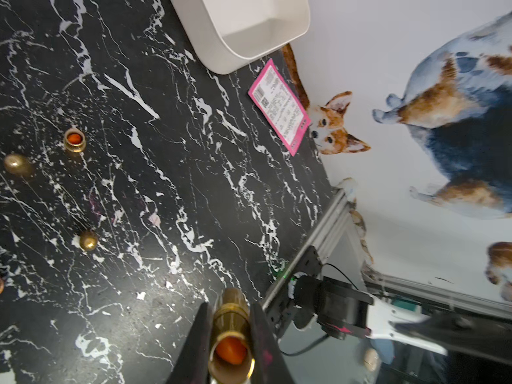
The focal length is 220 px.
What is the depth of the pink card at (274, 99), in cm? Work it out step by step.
Real span ≈ 17.0 cm
Edge pixels: (258, 75), (301, 140)
Apparent span = √((301 − 258)² + (140 − 75)²) = 78 px
Depth = focal length × real span / apparent span = 220 × 17.0 / 78 = 47.9 cm
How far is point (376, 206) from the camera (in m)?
0.590
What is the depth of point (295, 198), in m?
0.505
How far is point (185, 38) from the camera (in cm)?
35.1
